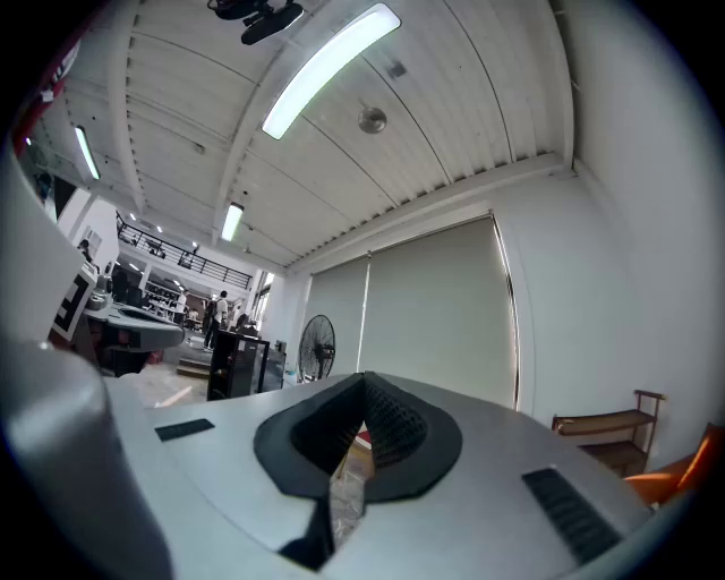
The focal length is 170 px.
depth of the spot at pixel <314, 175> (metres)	1.75
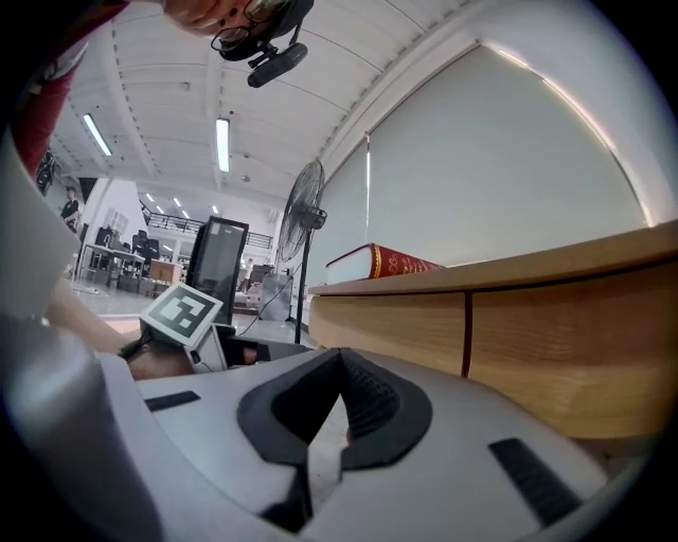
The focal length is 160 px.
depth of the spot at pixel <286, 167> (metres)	2.82
